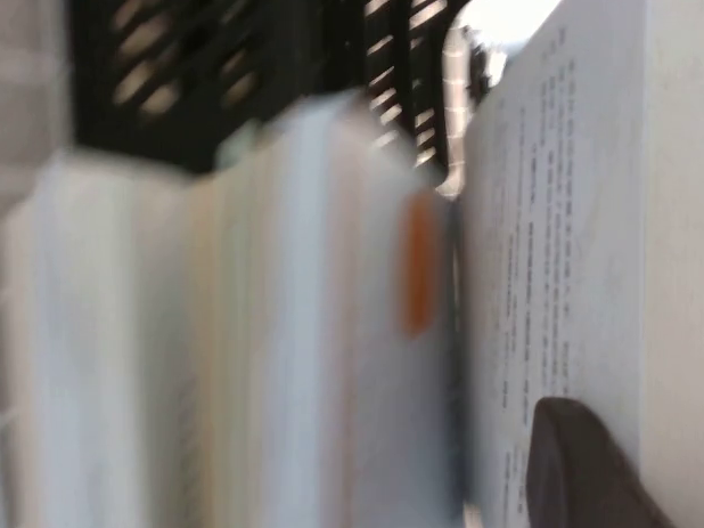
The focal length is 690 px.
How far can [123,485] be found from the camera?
0.21 metres

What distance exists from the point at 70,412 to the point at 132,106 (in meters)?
0.12

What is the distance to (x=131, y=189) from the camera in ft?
0.71

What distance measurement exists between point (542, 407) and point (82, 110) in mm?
229

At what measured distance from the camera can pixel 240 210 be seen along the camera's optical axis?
0.19m

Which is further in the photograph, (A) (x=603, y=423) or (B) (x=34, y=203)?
(B) (x=34, y=203)

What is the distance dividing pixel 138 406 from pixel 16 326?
57 millimetres

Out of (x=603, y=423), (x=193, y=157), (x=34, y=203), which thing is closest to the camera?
(x=603, y=423)

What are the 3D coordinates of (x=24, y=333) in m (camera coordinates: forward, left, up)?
(0.235, 0.111, -0.024)

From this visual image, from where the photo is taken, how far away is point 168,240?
0.24m

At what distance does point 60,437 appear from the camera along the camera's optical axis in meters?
0.21

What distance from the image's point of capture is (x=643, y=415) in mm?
89

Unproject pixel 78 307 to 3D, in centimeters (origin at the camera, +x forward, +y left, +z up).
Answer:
(21.3, 8.5, -1.3)

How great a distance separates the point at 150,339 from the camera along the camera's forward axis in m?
0.23

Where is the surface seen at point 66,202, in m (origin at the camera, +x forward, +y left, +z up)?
(0.211, 0.087, 0.019)

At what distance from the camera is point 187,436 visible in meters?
0.24

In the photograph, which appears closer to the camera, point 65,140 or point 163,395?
point 163,395

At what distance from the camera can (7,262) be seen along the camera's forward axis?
24.1 centimetres

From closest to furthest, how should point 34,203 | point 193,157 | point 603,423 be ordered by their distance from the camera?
1. point 603,423
2. point 34,203
3. point 193,157

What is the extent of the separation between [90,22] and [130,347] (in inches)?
5.30

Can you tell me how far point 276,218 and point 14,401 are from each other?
0.428 feet

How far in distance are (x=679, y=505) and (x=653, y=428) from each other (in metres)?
0.01

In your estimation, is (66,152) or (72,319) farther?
(66,152)
